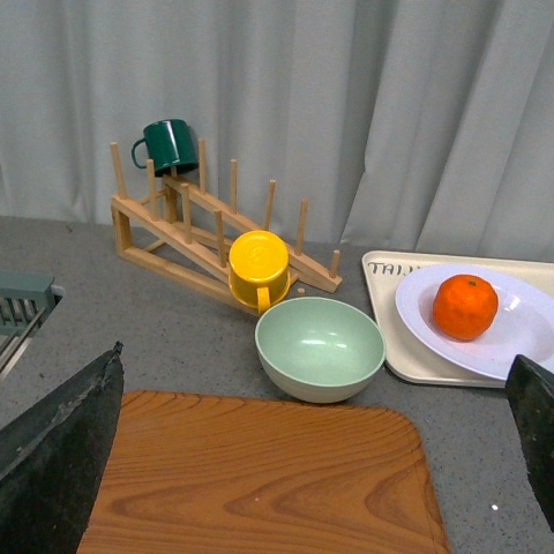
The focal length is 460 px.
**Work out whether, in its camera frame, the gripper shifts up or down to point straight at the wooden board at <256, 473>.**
down

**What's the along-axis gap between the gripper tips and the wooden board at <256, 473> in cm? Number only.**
18.4

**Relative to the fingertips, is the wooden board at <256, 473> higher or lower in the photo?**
lower

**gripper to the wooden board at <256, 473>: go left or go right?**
left

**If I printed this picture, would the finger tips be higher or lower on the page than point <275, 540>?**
higher

